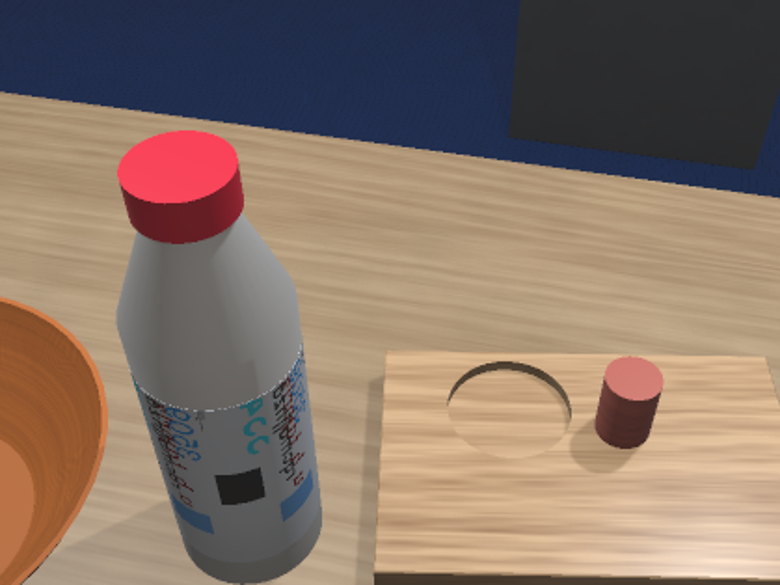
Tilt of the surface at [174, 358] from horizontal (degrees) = 69
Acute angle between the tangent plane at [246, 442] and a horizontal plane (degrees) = 90
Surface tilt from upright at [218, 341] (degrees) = 21
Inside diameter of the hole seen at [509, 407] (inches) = 2
